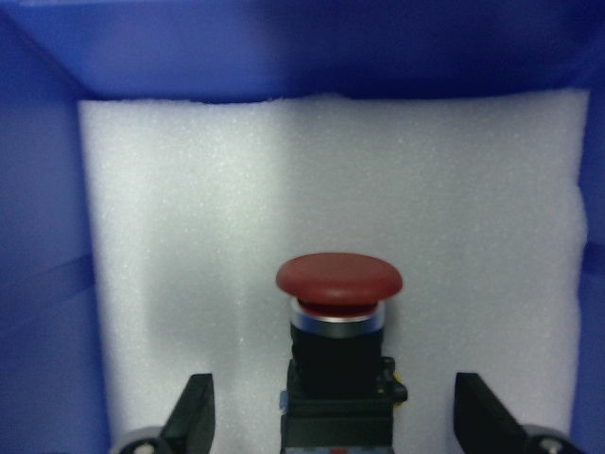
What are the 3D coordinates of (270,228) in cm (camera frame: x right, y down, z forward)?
(-1.2, 0.0, 15.6)

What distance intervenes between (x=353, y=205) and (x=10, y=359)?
0.368 ft

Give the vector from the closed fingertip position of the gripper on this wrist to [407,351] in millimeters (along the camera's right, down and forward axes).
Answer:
(25, -12, 1)

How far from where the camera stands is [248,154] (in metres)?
0.152

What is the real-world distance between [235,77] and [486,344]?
129 mm

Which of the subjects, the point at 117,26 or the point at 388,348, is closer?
the point at 117,26

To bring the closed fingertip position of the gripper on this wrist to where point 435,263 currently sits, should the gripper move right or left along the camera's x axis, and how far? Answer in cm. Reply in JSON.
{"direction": "right", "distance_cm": 3.4}

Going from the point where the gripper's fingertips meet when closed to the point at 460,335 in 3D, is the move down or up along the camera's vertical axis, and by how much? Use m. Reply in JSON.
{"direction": "up", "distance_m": 0.019}

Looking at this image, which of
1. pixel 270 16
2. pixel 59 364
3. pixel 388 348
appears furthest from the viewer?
pixel 388 348

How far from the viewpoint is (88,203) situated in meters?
0.152

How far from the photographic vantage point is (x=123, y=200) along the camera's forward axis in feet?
0.504

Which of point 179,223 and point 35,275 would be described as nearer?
point 35,275

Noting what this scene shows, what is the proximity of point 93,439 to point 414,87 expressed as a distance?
0.166 meters

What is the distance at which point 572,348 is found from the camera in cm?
15.8

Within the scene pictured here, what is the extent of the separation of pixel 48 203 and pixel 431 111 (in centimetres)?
12.7

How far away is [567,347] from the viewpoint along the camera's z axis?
0.158 m

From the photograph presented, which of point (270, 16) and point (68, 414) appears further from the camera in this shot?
point (68, 414)

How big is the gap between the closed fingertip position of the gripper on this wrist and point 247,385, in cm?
3.4

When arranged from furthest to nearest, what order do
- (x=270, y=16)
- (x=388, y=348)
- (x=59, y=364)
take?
(x=388, y=348) > (x=59, y=364) > (x=270, y=16)

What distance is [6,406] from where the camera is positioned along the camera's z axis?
0.116 m

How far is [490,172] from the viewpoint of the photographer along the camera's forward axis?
15.2 cm

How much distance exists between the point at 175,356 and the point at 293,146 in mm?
88

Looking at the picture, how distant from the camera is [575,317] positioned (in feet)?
0.513

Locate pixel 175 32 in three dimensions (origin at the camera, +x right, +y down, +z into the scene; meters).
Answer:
(-0.036, -0.055, 0.123)

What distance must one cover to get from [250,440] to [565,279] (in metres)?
0.130

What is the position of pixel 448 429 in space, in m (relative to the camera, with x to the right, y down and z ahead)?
(0.054, 0.076, 0.165)

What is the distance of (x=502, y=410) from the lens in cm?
12.2
